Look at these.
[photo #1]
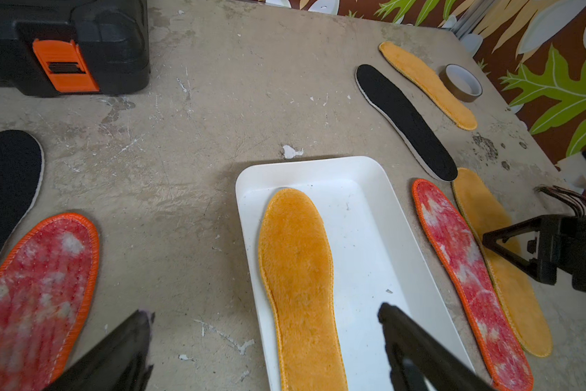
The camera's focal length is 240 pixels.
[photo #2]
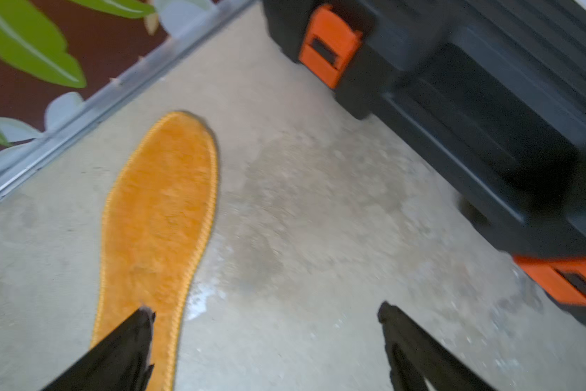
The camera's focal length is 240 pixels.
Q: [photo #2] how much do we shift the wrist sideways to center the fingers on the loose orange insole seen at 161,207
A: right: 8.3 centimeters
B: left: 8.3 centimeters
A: B
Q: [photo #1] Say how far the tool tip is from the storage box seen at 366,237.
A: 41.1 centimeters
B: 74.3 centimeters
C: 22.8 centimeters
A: C
